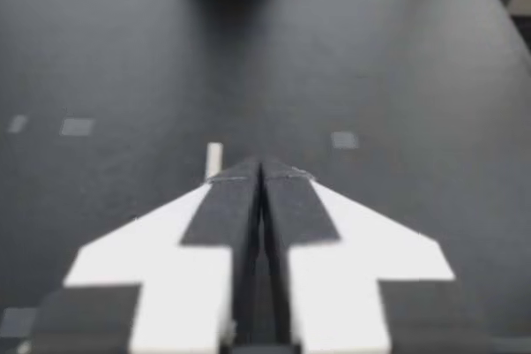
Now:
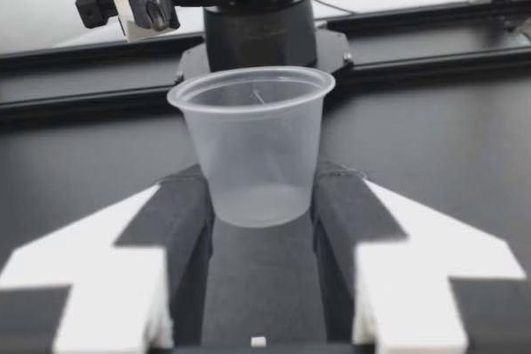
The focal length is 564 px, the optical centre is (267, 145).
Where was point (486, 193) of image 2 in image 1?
[405, 66]
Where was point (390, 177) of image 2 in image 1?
[332, 41]
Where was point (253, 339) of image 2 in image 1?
[213, 145]
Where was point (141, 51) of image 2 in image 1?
out of view
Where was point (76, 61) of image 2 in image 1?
out of view
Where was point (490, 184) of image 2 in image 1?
[409, 59]
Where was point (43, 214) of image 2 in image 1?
[26, 26]
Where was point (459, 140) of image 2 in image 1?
[392, 21]
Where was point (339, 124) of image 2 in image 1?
out of view
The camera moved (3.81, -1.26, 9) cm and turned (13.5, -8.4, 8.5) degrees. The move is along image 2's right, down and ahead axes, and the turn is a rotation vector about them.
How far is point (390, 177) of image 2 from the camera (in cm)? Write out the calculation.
In image 1: (332, 41)
Lens distortion: small
Without the rotation = (332, 41) rotated by (-13.5, 8.4, -8.5) degrees = (409, 159)
Shift in x = 409 - 390 = 19 px
Pixels from centre = 409 - 267 = 142 px
Depth = (focal length * move right - pixels from centre * move ahead) / shift = (564 * 3.81 - 142 * 9) / 19 = (2148.84 - 1278) / 19 = 870.84 / 19 = 45.8 cm
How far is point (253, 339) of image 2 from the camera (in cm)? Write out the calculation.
In image 1: (213, 145)
Lens distortion: small
Without the rotation = (213, 145) rotated by (-13.5, 8.4, -8.5) degrees = (306, 282)
Shift in y = 282 - 339 = -57 px
Pixels from centre = 282 - 145 = 137 px
Depth = (focal length * move down - pixels from centre * move ahead) / shift = (564 * (-1.26) - 137 * 9) / (-57) = (-710.64 - 1233) / (-57) = -1943.64 / (-57) = 34.1 cm
